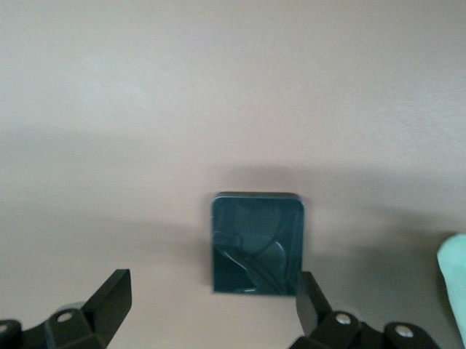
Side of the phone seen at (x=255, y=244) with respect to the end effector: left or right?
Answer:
right
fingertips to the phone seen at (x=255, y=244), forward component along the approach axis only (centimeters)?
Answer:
6.0
